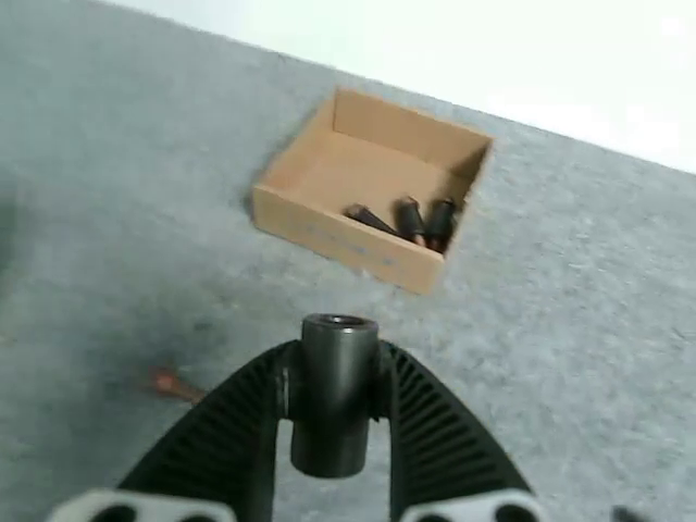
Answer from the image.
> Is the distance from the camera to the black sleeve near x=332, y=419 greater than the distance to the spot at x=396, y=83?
no
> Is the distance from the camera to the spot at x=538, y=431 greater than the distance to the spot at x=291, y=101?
no
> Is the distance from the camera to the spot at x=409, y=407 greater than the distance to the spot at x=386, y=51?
no
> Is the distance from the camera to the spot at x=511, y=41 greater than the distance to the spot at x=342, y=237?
yes
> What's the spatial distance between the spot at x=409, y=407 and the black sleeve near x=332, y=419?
2.3 cm
